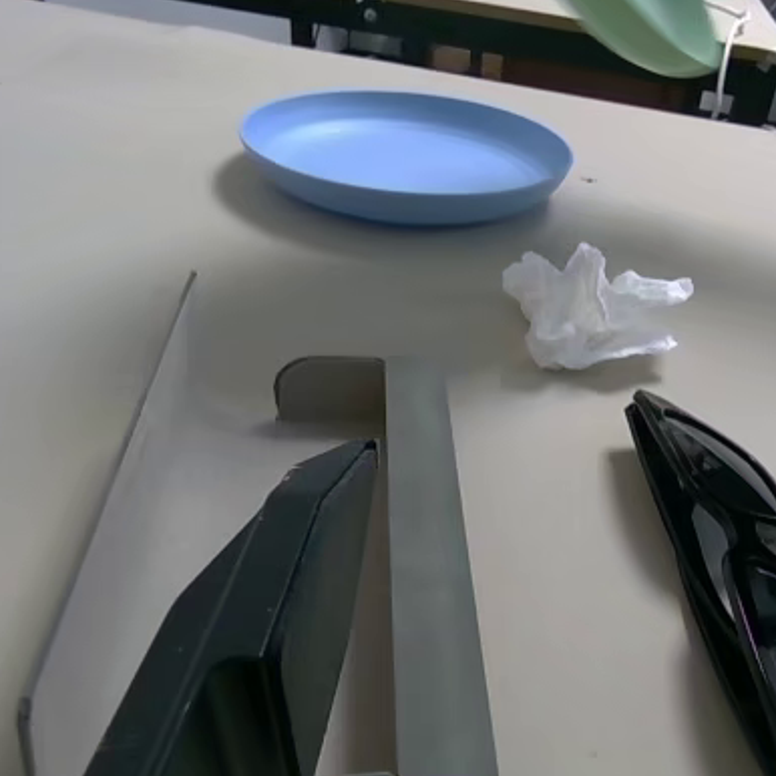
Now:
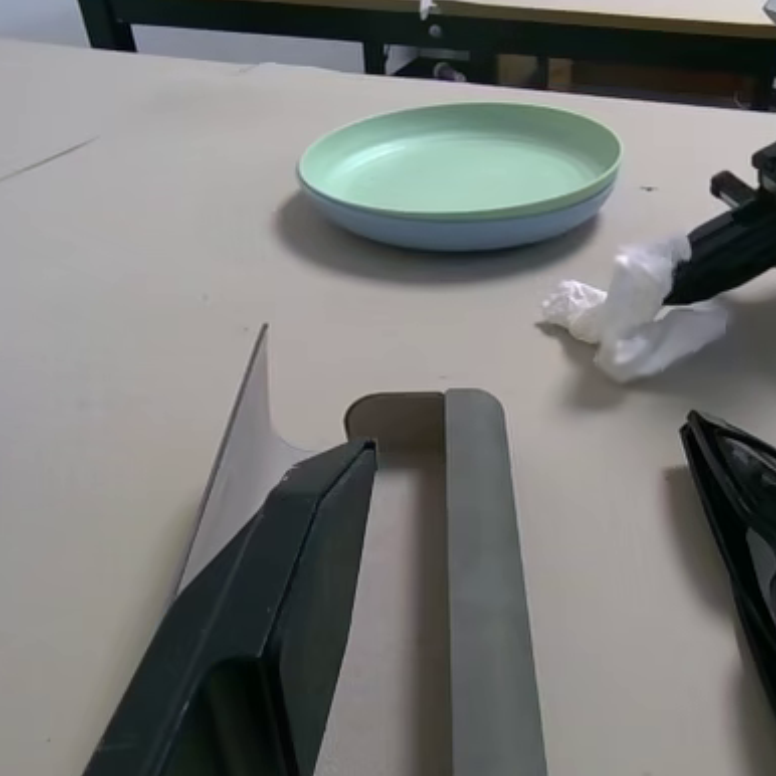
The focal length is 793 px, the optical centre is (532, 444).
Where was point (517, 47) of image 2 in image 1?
[451, 38]
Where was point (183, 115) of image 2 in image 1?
[100, 69]
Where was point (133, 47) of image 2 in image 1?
out of view
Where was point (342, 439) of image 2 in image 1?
[271, 405]
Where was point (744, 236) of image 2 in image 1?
moved
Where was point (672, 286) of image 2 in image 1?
moved
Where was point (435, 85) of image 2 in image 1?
[371, 64]
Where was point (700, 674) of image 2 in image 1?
[648, 651]
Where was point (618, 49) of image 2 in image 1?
[555, 49]
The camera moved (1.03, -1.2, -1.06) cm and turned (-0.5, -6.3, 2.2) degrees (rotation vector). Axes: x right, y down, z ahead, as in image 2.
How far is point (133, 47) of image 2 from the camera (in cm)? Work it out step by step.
Same point in image 1: out of view, so can't triangulate
Depth ≈ 109.9 cm
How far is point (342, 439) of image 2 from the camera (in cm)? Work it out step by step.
Same point in image 1: (271, 405)
Lens distortion: small
Without the rotation = (271, 405) rotated by (0.5, 6.3, -2.2) degrees = (363, 407)
Disparity in y = 407 - 439 = -32 px
Pixels from centre = 407 - 444 = -37 px
Depth = (focal length * move down - pixels from centre * move ahead) / disparity = (793 * (-1.2) - (-37) * (-1.06)) / (-32) = (-951.6 - 39.22) / (-32) = -990.82 / (-32) = 31.0 cm
